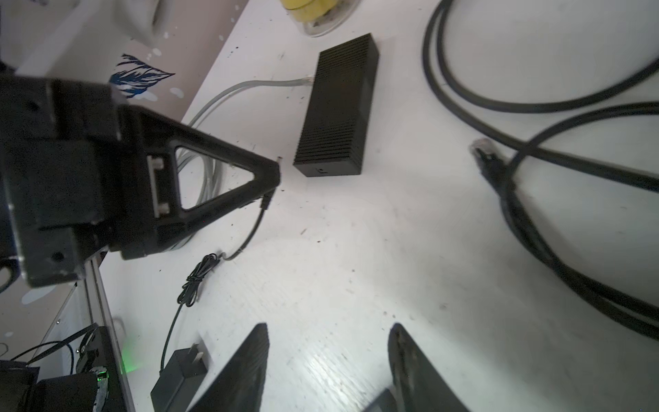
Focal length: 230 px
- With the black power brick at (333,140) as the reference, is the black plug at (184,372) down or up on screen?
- down
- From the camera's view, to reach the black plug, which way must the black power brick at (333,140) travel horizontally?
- left
